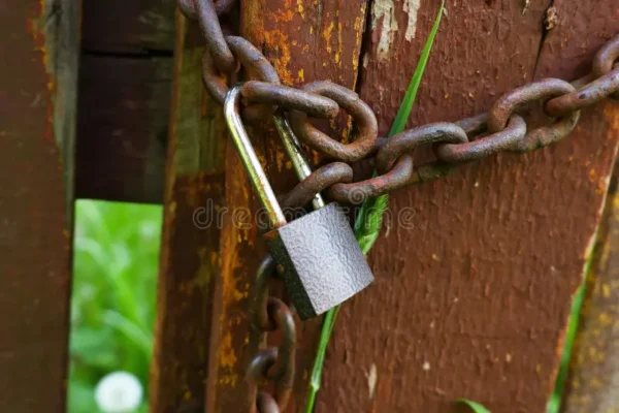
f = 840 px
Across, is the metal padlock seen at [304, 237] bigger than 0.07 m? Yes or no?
no
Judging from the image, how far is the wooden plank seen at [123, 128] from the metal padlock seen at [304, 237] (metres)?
approx. 0.137 m
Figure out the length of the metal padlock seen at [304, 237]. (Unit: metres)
approx. 0.092 m
